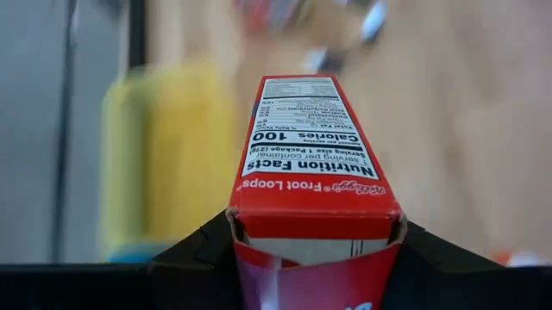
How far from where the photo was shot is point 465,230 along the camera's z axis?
262 mm

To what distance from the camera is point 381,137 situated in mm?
298

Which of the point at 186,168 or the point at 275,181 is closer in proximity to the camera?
the point at 275,181

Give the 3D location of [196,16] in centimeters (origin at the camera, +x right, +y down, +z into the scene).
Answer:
(-11.4, -19.9, 38.8)

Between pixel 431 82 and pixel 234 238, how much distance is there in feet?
1.018

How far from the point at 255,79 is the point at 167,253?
0.307 m

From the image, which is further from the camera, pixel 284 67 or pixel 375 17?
pixel 284 67

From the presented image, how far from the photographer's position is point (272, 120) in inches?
3.94

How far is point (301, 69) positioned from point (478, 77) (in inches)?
7.45

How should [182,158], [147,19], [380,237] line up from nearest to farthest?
[380,237]
[182,158]
[147,19]

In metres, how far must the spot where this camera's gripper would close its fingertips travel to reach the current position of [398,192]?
0.206

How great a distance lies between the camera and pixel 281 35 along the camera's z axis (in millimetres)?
352

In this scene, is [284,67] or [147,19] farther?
[147,19]

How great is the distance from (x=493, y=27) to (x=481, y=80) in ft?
0.211

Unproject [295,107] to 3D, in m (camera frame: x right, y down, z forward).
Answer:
(0.007, -0.021, 0.112)

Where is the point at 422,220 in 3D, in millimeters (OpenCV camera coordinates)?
(141, 61, 272)

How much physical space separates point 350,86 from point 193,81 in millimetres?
200

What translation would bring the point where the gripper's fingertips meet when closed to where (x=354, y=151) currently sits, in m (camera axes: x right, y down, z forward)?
(0.012, -0.021, -0.027)

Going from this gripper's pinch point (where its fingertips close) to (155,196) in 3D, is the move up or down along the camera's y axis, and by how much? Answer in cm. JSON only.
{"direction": "down", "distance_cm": 2.7}

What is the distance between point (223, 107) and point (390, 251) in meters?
0.309

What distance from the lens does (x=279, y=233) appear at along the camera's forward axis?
6.2 centimetres

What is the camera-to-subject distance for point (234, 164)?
1.073 feet

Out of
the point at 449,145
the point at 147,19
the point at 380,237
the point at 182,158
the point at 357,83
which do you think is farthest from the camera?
the point at 147,19

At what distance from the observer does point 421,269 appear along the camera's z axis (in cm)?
6.2

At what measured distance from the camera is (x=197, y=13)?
389 mm

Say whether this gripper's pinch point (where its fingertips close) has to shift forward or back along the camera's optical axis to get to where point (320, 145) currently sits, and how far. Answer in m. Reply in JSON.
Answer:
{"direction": "back", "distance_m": 0.024}

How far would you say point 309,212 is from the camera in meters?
0.061
